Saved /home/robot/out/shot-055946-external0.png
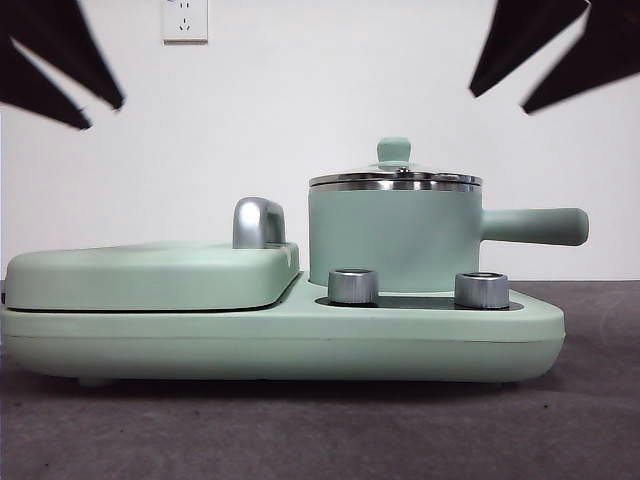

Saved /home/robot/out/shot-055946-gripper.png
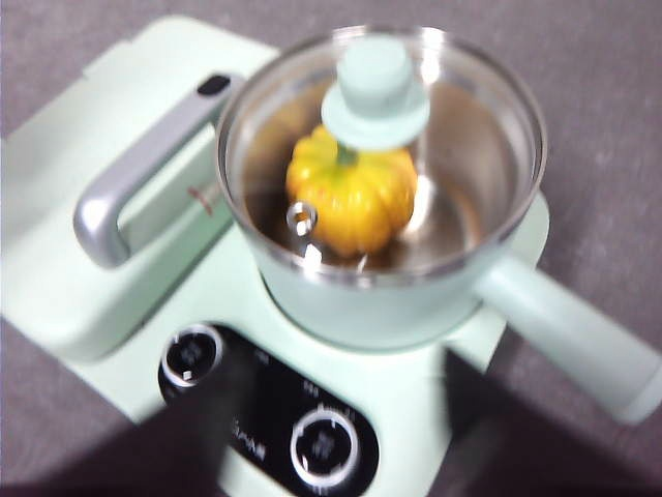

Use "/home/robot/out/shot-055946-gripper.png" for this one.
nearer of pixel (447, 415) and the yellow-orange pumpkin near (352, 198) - Pixel (447, 415)
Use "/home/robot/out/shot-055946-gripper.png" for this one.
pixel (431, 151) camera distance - 11.4 in
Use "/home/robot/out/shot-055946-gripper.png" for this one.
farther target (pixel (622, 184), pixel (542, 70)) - Pixel (542, 70)
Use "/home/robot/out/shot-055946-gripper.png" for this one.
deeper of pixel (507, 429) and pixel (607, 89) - Pixel (607, 89)
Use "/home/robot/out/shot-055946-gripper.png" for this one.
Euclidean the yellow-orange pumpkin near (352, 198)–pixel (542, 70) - 12.0 in
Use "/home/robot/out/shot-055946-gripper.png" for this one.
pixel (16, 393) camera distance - 12.8 in
